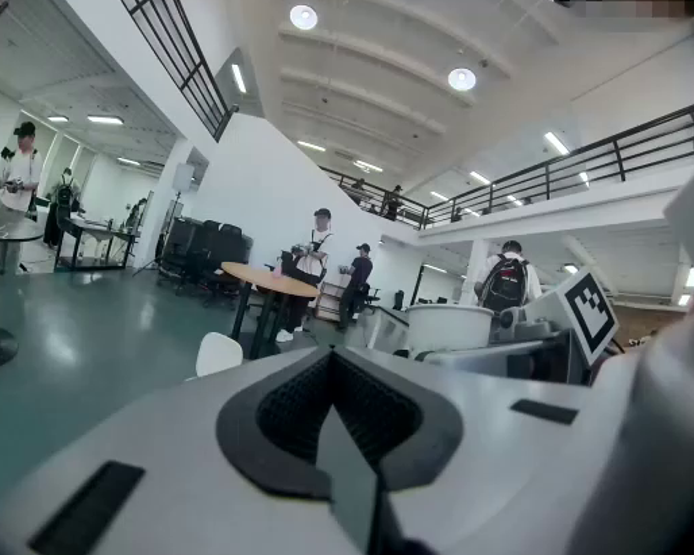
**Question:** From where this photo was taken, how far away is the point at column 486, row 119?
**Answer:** Roughly 3.68 m from the viewpoint.

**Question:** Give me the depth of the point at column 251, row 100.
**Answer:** Maybe 4.57 m.

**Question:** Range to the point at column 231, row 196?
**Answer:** I'd say 3.30 m.

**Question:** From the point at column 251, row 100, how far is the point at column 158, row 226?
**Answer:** About 5.22 m, straight-line.

